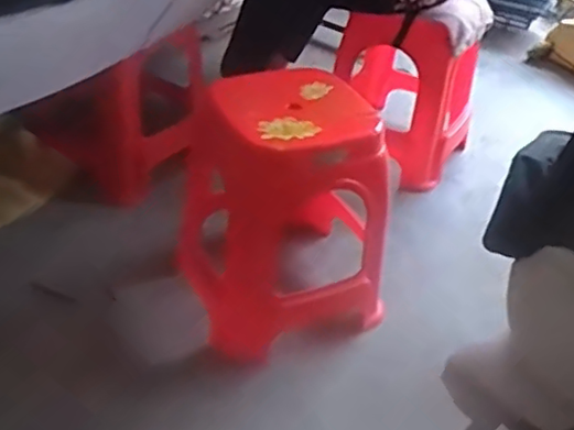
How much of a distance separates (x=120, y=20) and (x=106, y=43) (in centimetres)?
5.3

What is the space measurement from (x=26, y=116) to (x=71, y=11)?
41.7 cm

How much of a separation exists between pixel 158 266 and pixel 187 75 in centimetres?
78.5

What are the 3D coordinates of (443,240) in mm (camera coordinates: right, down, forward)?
(432, 70, 1867)

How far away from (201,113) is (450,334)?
2.620 ft

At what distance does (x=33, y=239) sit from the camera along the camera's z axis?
154.9 cm

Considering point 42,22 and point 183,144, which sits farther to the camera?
point 183,144

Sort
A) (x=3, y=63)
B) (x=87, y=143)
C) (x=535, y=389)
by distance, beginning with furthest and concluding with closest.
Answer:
(x=87, y=143) > (x=3, y=63) > (x=535, y=389)

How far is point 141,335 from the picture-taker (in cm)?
141.7

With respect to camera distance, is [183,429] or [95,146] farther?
[95,146]

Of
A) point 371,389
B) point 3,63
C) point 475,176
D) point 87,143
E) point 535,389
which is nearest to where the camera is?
point 535,389

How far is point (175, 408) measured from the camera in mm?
1175

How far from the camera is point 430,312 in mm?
1577

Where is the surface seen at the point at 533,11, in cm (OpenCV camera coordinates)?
(93.1, -76.9, 254.9)

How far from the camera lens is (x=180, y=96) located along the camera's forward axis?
2.075 meters

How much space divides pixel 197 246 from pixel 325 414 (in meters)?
0.447

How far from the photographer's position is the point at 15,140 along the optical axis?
1540 mm

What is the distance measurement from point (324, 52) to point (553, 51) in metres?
0.869

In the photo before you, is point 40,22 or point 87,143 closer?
point 40,22

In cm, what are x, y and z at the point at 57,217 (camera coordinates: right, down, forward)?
(-55.3, 0.5, 164.8)

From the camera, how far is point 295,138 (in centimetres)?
117.6

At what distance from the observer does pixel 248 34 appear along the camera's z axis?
1.896 meters

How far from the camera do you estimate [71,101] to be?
1.542 metres
